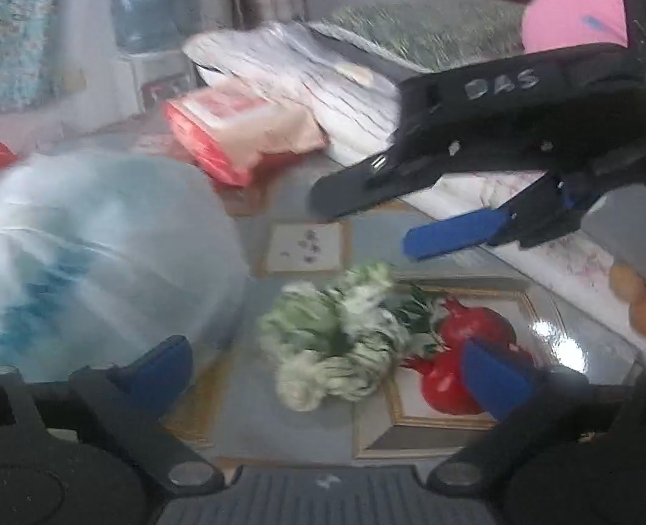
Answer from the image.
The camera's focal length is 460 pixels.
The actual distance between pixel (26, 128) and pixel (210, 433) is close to 1.761 meters.
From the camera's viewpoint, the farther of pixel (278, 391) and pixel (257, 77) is pixel (257, 77).
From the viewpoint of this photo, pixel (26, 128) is 1.464 meters away.
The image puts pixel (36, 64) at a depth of 1.362 meters.
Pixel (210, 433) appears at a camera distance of 0.224 meters.
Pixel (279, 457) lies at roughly 0.214 meters from the camera.
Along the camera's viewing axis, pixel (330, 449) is 0.217 meters out.
